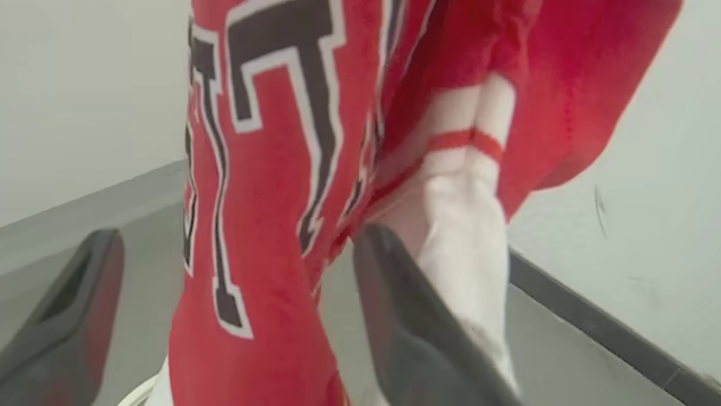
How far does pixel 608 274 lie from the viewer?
2.673ft

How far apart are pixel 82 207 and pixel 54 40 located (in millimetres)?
226

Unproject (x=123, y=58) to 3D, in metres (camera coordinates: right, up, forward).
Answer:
(-0.289, 0.182, 0.698)

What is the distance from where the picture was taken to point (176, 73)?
757 mm

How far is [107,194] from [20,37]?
24.1cm

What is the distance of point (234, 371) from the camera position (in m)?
0.105

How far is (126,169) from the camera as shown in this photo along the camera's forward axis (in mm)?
771

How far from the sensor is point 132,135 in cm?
75.4

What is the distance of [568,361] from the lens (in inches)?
33.91

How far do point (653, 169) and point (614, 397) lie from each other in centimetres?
29.5

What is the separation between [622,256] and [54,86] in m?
0.714

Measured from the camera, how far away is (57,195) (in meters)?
0.709

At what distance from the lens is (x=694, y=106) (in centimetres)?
70.6

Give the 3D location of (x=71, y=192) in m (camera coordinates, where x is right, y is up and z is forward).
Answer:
(-0.381, 0.019, 0.724)

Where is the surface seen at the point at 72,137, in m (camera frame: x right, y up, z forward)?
(-0.359, 0.088, 0.690)

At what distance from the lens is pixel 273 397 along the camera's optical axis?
0.107 m

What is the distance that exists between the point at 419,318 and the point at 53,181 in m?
0.730
